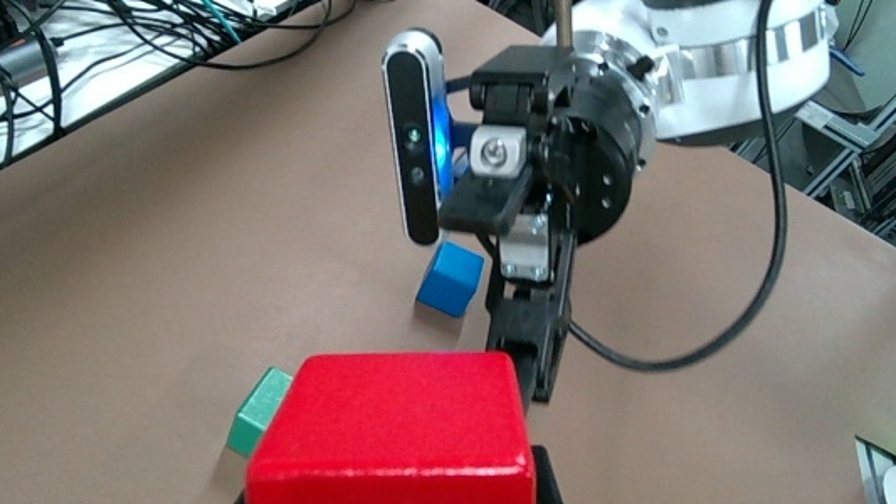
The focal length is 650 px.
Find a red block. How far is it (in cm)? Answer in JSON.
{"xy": [392, 488], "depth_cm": 10.7}
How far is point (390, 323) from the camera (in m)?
0.658
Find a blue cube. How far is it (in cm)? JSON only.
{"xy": [451, 279], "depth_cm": 68.5}
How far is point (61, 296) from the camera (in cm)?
53.7
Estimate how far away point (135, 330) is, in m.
0.543
